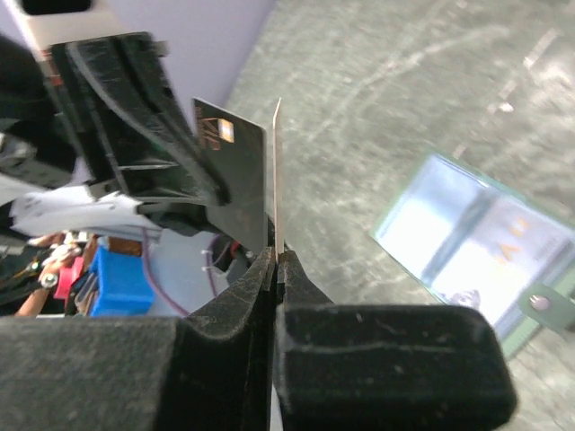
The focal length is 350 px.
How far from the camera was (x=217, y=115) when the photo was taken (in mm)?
175

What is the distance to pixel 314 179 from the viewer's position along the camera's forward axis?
0.451m

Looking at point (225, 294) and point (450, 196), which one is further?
point (450, 196)

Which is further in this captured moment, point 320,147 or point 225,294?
point 320,147

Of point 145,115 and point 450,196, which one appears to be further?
point 450,196

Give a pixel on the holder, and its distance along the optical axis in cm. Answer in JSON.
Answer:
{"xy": [485, 233], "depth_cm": 27.4}

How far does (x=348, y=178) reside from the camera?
0.404 metres

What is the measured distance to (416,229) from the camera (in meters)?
0.322

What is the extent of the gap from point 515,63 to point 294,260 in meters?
0.278

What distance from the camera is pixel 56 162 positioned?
0.957 ft

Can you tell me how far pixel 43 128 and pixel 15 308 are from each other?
4.971 ft

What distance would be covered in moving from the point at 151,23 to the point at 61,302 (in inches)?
49.75

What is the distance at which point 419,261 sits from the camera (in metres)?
0.312

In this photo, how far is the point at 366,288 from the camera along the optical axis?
13.82 inches

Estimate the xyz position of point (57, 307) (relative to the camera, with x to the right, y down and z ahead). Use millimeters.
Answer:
(-965, 385, 1421)

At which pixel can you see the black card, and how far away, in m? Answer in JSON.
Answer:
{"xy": [235, 171], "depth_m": 0.190}

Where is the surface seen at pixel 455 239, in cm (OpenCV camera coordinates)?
(13.4, 2.2, 29.2)

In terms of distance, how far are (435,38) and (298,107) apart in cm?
21.0

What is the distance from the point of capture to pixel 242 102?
0.662m
